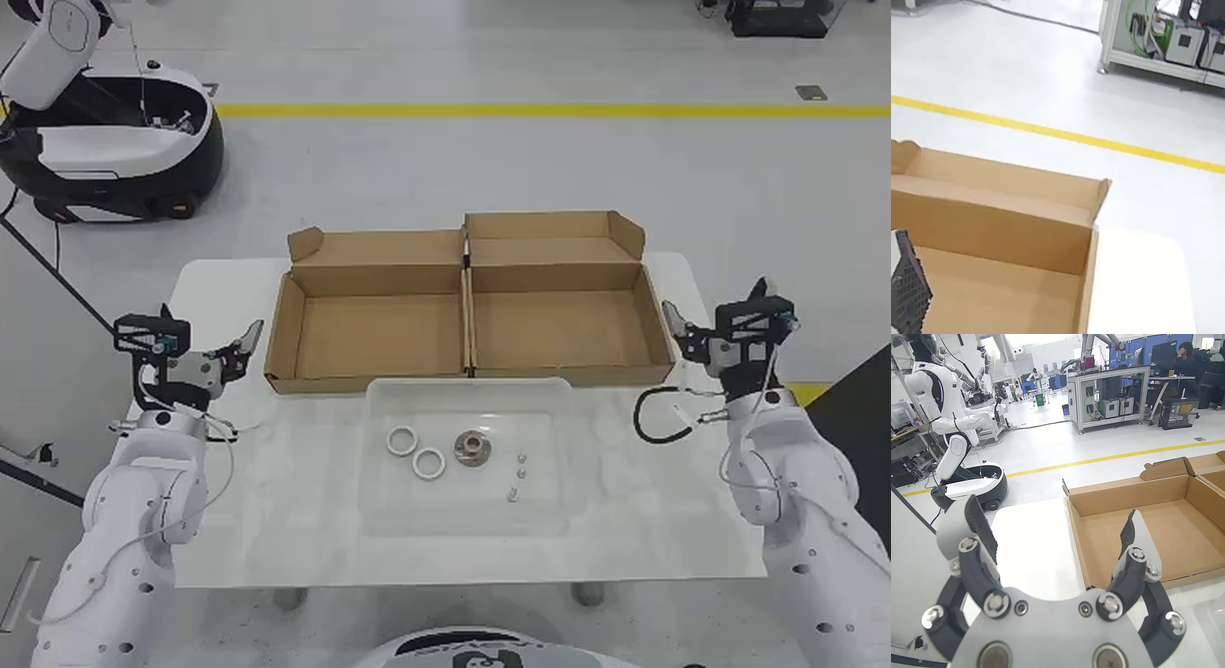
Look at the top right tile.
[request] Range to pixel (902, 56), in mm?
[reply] 2715 millimeters, roughly.
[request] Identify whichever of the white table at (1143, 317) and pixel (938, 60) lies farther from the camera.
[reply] Pixel (938, 60) is the farther one.
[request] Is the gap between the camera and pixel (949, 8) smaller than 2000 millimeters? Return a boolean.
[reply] false
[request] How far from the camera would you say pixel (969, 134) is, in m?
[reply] Pixel (969, 134) sits about 2.024 meters away.
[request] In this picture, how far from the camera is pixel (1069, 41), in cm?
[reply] That's 348.6 centimeters.
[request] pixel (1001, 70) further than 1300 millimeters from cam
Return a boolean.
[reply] true
